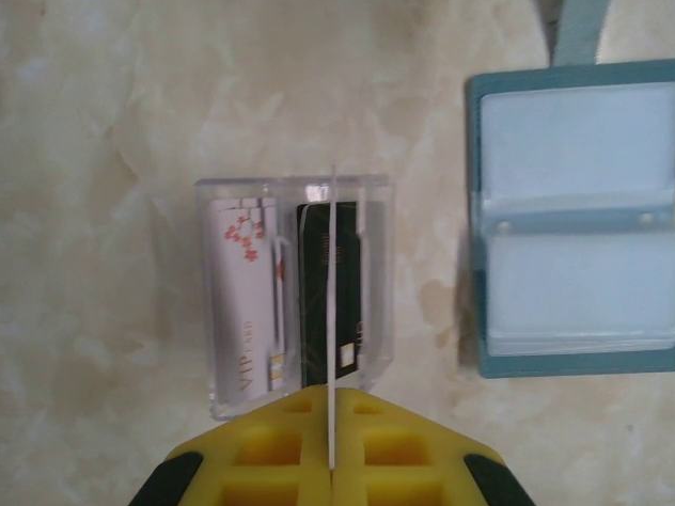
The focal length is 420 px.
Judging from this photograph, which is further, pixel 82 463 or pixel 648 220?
pixel 82 463

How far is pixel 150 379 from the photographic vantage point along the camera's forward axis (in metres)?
0.245

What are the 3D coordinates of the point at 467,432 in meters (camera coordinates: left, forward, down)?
(-0.076, 0.244, 0.105)

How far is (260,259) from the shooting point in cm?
18.4

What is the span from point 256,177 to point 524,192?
0.139 m

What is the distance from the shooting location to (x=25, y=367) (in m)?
0.246

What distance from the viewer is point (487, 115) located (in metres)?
0.210

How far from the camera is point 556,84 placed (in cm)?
20.8

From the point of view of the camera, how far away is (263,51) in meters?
0.215

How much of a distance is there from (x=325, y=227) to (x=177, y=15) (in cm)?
13.8

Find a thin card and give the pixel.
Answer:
[332, 296]

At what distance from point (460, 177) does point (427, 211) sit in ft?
0.080

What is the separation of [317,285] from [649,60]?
0.197 metres

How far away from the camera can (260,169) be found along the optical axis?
0.735 ft

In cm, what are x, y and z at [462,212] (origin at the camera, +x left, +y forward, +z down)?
(-6.7, 22.5, -2.1)

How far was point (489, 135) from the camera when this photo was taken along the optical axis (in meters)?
0.212

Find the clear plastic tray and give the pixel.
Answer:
[374,264]

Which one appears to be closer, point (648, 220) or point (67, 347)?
point (648, 220)

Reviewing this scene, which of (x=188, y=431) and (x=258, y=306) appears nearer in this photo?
(x=258, y=306)
